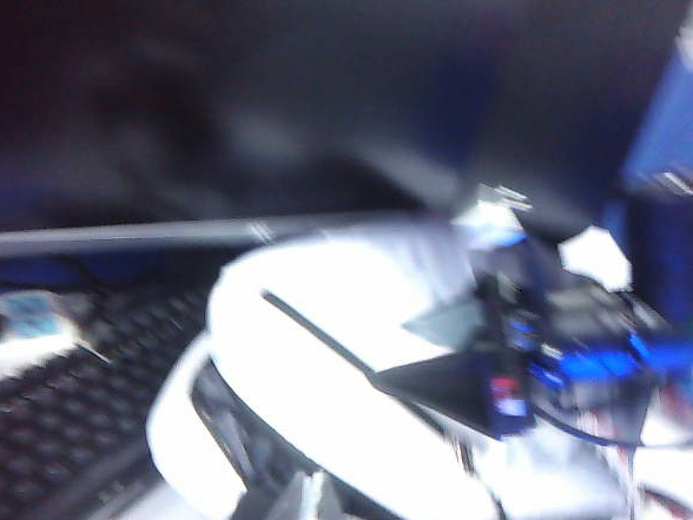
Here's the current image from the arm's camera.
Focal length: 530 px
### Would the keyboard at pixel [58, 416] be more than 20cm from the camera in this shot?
yes

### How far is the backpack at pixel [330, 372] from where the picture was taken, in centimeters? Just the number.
40

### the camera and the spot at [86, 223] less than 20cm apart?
no

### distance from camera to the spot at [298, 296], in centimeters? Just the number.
46

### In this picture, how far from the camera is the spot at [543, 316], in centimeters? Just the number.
33

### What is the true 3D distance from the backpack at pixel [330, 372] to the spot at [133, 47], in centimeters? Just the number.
27

